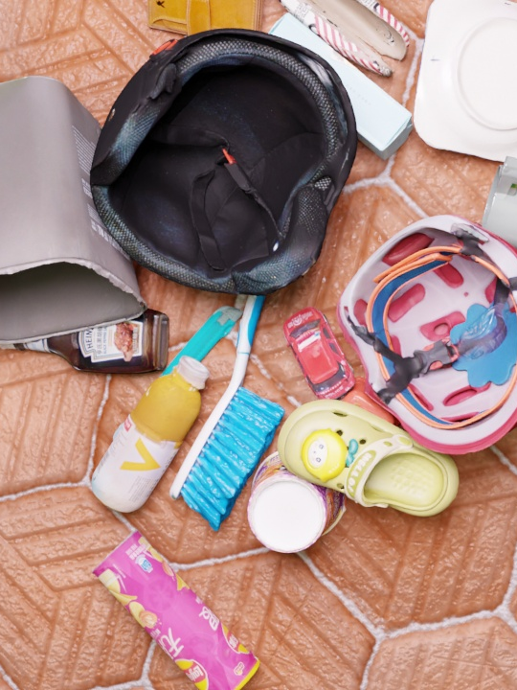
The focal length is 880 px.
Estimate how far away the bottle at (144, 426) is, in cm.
99.0
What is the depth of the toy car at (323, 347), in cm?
95.2
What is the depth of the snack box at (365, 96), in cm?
93.8
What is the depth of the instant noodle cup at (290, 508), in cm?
96.7
